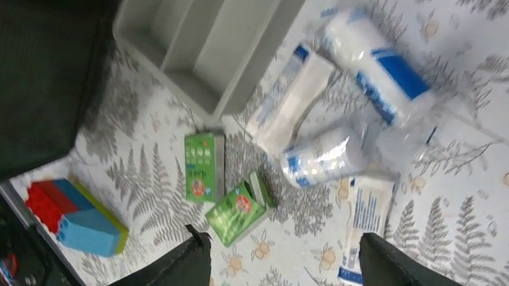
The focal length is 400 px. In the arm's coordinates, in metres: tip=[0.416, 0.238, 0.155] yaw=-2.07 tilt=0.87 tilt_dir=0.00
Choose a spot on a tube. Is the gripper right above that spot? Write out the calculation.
Tube: at (293, 98)
Going straight down, the gripper lands at: (388, 195)
Error right in the picture ~ -0.071 m
Error up in the picture ~ 0.068 m
Picture right, in the arm's axes = (cos(yaw), sin(yaw)) = (cos(-2.07), sin(-2.07)) = (-0.479, -0.878)
Picture up, in the arm's axes = (-sin(yaw), cos(yaw)) = (0.878, -0.479)
Move = error right * picture right + error up * picture up = -0.071 * (-0.479, -0.878) + 0.068 * (0.878, -0.479) = (0.094, 0.030) m
Target = tip + move = (0.416, 0.238) + (0.094, 0.030) = (0.510, 0.268) m
Distance to move = sqrt(0.094**2 + 0.030**2) = 0.099 m
Lined up (within 0.02 m)? 0.099 >= 0.02, so no
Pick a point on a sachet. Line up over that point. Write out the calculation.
Sachet: at (365, 211)
Going straight down, the gripper lands at: (388, 195)
Error right in the picture ~ -0.016 m
Error up in the picture ~ -0.012 m
Picture right, in the arm's axes = (cos(yaw), sin(yaw)) = (cos(-2.07), sin(-2.07)) = (-0.479, -0.878)
Picture up, in the arm's axes = (-sin(yaw), cos(yaw)) = (0.878, -0.479)
Move = error right * picture right + error up * picture up = -0.016 * (-0.479, -0.878) + (-0.012) * (0.878, -0.479) = (-0.003, 0.020) m
Target = tip + move = (0.416, 0.238) + (-0.003, 0.020) = (0.413, 0.258) m
Distance to move = sqrt((-0.003)**2 + 0.020**2) = 0.02022 m
Lined up to begin with (within 0.02 m)? 0.02022 >= 0.02, so no
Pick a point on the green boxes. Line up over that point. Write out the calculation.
Green boxes: at (239, 209)
Going straight down, the gripper lands at: (388, 195)
Error right in the picture ~ -0.119 m
Error up in the picture ~ -0.018 m
Picture right, in the arm's axes = (cos(yaw), sin(yaw)) = (cos(-2.07), sin(-2.07)) = (-0.479, -0.878)
Picture up, in the arm's axes = (-sin(yaw), cos(yaw)) = (0.878, -0.479)
Move = error right * picture right + error up * picture up = -0.119 * (-0.479, -0.878) + (-0.018) * (0.878, -0.479) = (0.041, 0.113) m
Target = tip + move = (0.416, 0.238) + (0.041, 0.113) = (0.457, 0.351) m
Distance to move = sqrt(0.041**2 + 0.113**2) = 0.120 m
Lined up to begin with (within 0.02 m)? 0.120 >= 0.02, so no
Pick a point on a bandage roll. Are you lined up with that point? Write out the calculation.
Bandage roll: at (375, 62)
Going straight down, the gripper lands at: (388, 195)
Error right in the picture ~ -0.004 m
Error up in the picture ~ 0.085 m
Picture right, in the arm's axes = (cos(yaw), sin(yaw)) = (cos(-2.07), sin(-2.07)) = (-0.479, -0.878)
Picture up, in the arm's axes = (-sin(yaw), cos(yaw)) = (0.878, -0.479)
Move = error right * picture right + error up * picture up = -0.004 * (-0.479, -0.878) + 0.085 * (0.878, -0.479) = (0.077, -0.037) m
Target = tip + move = (0.416, 0.238) + (0.077, -0.037) = (0.493, 0.201) m
Distance to move = sqrt(0.077**2 + (-0.037)**2) = 0.085 m
Lined up (within 0.02 m)? 0.085 >= 0.02, so no
